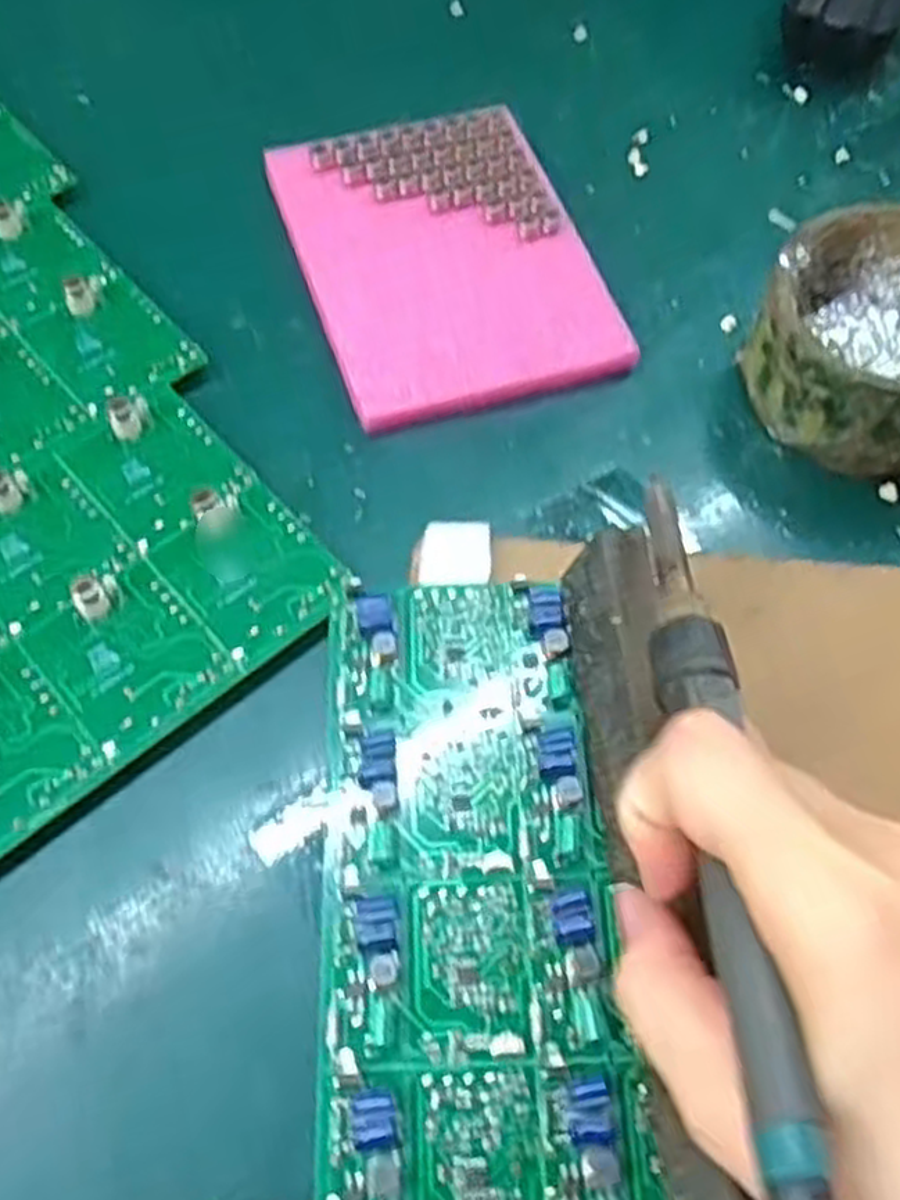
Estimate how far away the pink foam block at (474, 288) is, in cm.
39.4
